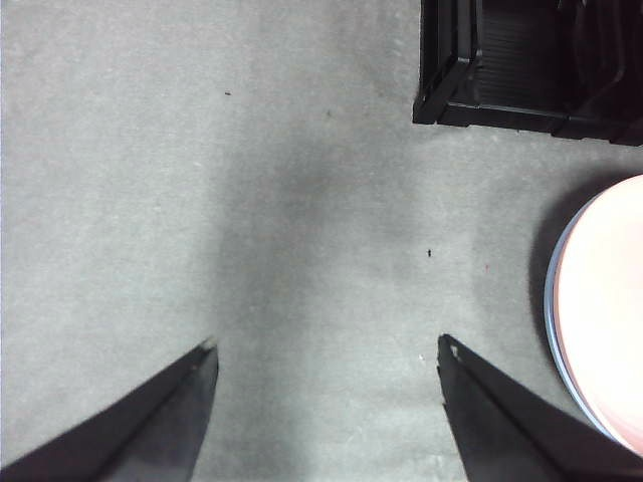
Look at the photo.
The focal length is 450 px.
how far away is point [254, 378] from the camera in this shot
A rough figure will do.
Around 29 centimetres.
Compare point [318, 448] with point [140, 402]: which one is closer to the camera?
Point [140, 402].
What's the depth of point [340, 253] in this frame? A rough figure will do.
Around 31 centimetres.
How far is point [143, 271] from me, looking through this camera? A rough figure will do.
Around 29 centimetres.
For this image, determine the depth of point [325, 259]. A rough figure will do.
Around 31 centimetres.
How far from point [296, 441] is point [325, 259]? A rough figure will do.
Around 12 centimetres.
